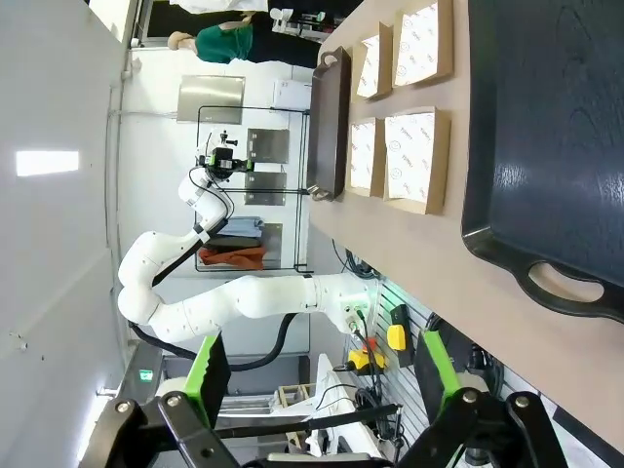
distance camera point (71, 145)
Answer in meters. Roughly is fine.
2.60 m.
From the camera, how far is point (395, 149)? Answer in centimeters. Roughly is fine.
53 cm.
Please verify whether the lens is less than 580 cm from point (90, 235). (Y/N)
Y.
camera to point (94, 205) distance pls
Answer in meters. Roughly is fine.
3.26 m.
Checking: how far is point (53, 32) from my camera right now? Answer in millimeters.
1853 mm.
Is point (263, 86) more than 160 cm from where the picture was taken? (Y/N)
Y.
